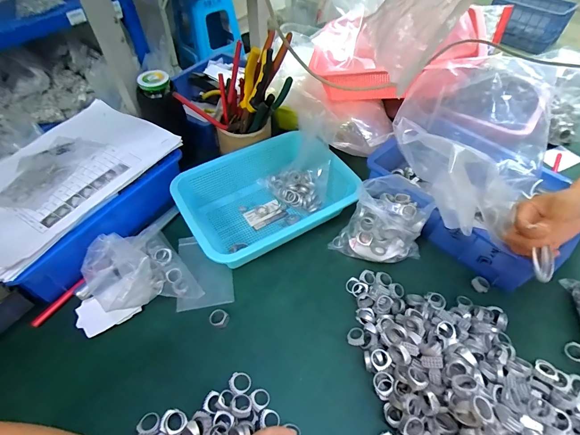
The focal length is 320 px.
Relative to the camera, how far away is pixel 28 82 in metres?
1.94

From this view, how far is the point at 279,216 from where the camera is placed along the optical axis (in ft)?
1.86

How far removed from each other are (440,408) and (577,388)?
19.0cm

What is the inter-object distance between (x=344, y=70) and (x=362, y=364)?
52.5 centimetres

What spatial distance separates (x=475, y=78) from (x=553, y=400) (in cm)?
44.4

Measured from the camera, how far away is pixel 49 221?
0.45 meters

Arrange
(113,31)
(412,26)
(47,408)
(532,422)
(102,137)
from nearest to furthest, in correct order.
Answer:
(412,26)
(532,422)
(47,408)
(113,31)
(102,137)

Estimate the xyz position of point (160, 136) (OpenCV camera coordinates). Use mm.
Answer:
(-215, -135, 540)

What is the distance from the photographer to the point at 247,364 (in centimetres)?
41.0

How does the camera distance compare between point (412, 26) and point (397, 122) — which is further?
point (397, 122)

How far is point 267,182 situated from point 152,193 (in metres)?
0.20

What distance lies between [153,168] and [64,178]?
0.13 metres

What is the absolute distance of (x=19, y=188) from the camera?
19.52 inches

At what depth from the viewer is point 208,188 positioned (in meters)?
0.55

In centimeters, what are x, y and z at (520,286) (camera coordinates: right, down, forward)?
(34.1, 10.2, 48.1)

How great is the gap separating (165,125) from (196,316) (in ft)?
1.15

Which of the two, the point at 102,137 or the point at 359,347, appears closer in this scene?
the point at 359,347

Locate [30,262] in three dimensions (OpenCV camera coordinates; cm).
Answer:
(-32.8, 5.7, 41.1)

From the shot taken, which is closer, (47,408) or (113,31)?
(47,408)

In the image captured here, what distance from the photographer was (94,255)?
0.45 meters

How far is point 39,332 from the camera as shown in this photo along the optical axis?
1.428ft

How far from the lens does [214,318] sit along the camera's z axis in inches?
17.54

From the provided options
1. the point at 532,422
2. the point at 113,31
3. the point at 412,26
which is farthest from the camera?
the point at 113,31
